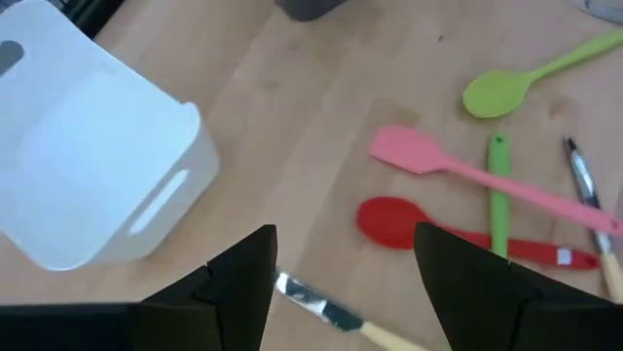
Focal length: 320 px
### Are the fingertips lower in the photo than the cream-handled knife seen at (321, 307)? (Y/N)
N.

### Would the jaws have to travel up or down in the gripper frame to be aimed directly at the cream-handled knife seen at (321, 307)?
Go down.

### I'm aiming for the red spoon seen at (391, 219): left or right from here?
Looks like right.

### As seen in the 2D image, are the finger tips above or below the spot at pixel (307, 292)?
The finger tips appear above the spot at pixel (307, 292) in the 2D image.

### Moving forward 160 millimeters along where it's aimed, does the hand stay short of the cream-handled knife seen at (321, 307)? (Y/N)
N

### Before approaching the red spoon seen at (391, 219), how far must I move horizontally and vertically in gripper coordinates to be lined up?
The gripper should go 54 millimeters right and 65 millimeters down.

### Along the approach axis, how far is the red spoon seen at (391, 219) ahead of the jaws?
That'd be 137 millimeters.

